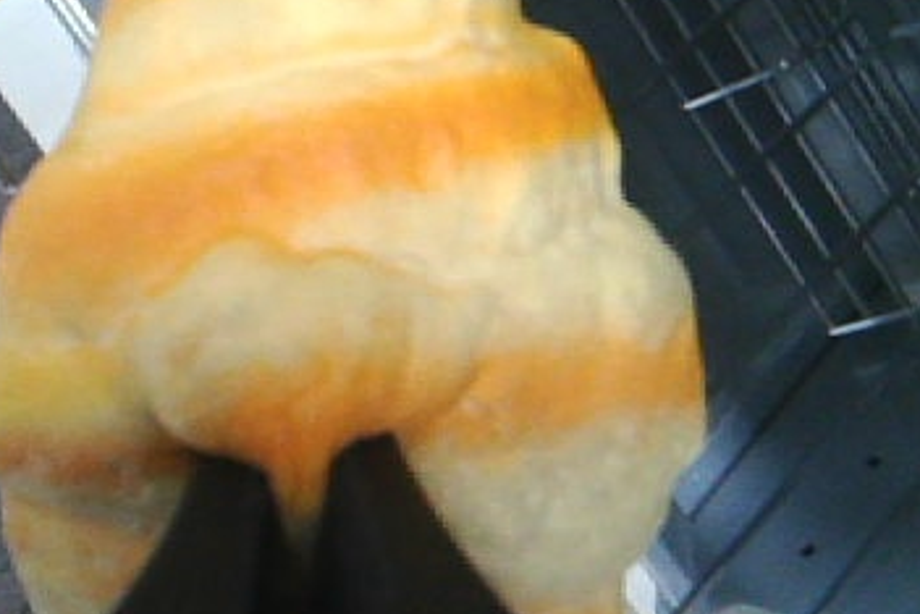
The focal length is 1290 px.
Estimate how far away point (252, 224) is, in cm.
11.9
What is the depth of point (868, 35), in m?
0.320
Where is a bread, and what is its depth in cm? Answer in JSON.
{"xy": [328, 213], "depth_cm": 12.0}
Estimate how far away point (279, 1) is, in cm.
12.9
